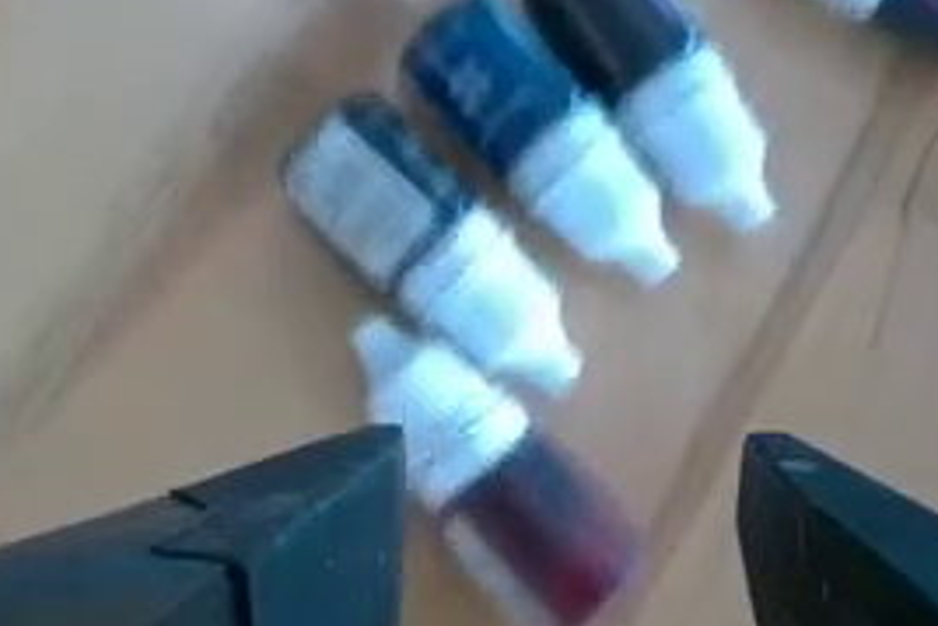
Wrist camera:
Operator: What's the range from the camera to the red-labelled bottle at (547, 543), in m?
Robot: 0.148
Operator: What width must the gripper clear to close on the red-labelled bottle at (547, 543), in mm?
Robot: 18
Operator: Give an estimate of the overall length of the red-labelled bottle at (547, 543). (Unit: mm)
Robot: 48
